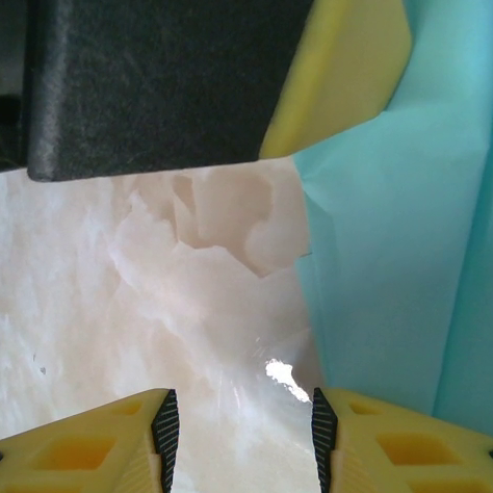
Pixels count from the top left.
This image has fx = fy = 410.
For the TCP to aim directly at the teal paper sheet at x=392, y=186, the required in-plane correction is 32 mm right and 47 mm up.
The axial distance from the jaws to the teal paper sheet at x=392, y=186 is 17 mm.
